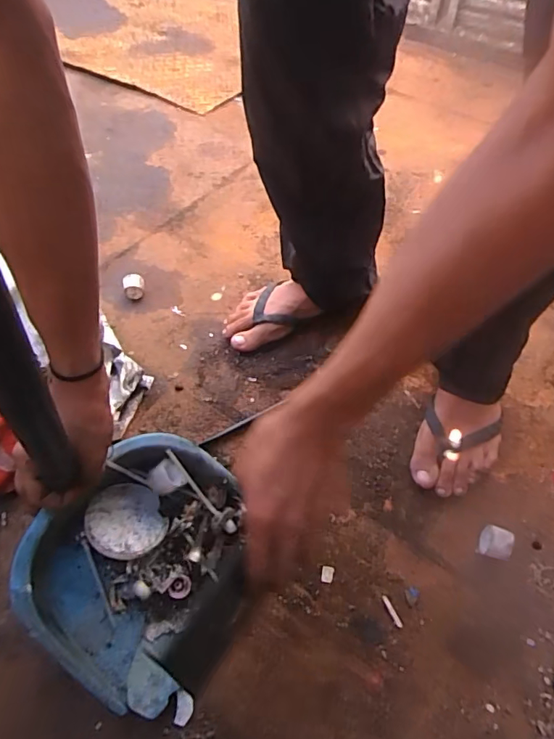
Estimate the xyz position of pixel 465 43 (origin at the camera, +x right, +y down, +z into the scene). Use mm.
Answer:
(506, -873, 1321)

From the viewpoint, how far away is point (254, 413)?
674mm

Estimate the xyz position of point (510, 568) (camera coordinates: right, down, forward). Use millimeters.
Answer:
(262, 222, 553)

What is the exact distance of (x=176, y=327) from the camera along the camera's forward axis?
788 mm

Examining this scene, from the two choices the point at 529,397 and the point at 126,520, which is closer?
the point at 126,520

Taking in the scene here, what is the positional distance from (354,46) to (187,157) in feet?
2.346

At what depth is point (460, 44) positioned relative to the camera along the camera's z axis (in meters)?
1.329

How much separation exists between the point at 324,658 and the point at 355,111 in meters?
0.549

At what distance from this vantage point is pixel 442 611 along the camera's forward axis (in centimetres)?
52.0

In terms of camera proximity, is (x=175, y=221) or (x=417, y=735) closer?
(x=417, y=735)

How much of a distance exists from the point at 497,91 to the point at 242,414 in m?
1.133

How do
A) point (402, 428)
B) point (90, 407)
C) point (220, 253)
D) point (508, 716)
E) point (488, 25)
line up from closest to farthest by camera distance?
1. point (90, 407)
2. point (508, 716)
3. point (402, 428)
4. point (220, 253)
5. point (488, 25)

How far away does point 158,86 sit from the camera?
1273 millimetres

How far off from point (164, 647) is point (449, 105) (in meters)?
1.351

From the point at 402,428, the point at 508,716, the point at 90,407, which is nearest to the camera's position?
the point at 90,407

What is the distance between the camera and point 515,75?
1.230 m

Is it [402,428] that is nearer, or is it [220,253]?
[402,428]

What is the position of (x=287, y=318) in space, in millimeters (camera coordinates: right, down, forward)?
(16, -77, 738)

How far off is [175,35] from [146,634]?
156.0 centimetres

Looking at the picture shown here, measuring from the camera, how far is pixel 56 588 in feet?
1.562

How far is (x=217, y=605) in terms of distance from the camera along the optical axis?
1.662 ft

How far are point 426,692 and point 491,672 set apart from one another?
0.069 metres

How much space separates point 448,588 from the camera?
536mm
